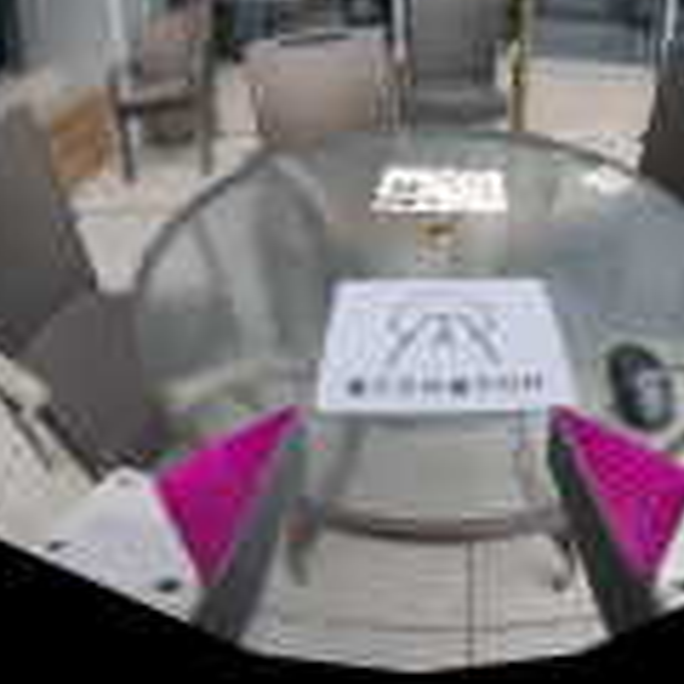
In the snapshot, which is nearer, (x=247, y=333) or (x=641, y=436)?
(x=641, y=436)

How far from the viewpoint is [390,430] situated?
0.484 meters

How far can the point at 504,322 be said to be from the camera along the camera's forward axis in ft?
1.860

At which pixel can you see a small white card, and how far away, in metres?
(441,190), 0.818 metres

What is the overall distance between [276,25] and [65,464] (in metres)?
2.934

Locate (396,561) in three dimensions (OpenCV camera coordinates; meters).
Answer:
(0.107, 0.533, 1.105)

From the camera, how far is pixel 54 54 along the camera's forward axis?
9.035 ft

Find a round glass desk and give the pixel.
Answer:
[265,270]

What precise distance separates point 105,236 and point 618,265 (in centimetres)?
243.4

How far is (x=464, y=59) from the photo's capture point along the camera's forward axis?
243.6cm

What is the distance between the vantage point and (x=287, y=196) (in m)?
0.855

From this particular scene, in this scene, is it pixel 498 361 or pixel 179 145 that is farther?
pixel 179 145

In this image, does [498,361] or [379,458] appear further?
[498,361]

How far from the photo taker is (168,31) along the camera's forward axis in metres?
2.672

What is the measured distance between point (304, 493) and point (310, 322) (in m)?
0.231

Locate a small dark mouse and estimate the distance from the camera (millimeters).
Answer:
(635, 379), 429 millimeters

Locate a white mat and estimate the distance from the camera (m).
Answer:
[458,356], 0.538 m

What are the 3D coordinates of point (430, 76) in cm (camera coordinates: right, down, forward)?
(48.1, -149.4, 251.4)

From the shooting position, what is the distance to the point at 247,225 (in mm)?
796

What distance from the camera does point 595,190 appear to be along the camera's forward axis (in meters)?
0.765

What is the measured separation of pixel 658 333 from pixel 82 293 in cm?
135.5
